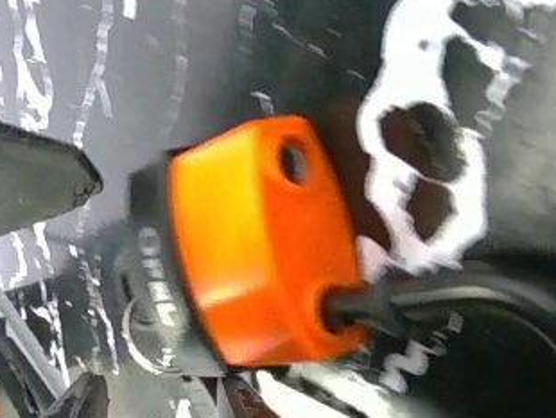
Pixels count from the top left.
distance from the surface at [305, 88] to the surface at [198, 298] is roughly 42 millimetres
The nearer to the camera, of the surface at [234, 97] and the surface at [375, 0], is the surface at [375, 0].
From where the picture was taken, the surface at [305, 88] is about 129 millimetres away.
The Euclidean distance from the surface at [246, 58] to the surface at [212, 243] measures 38 millimetres.
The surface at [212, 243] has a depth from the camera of 124 millimetres.
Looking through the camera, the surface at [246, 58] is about 139 millimetres away.
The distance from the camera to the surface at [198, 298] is 129 millimetres.
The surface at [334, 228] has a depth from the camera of 125 millimetres.
